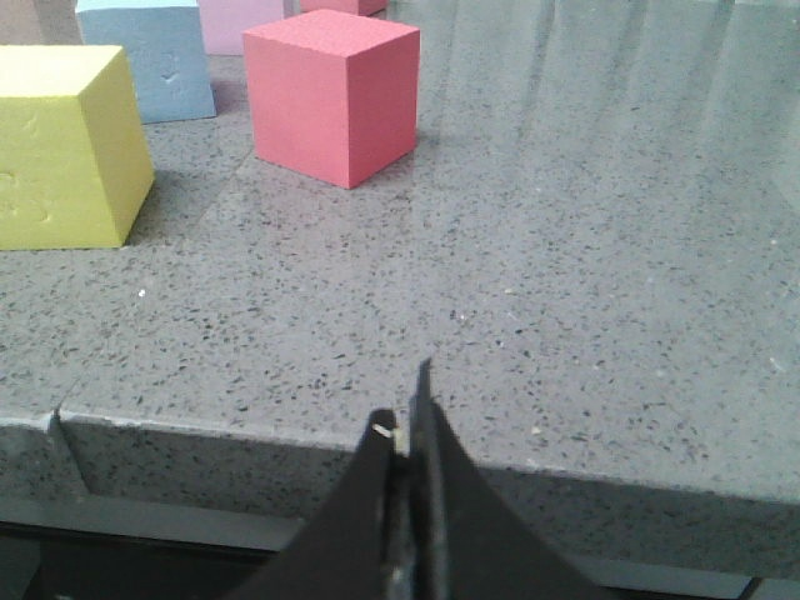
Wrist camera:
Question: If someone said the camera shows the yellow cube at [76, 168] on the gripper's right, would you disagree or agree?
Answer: disagree

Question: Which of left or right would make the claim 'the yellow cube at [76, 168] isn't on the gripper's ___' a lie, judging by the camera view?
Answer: left

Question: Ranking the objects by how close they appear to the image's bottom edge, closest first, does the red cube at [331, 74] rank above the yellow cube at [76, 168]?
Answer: no

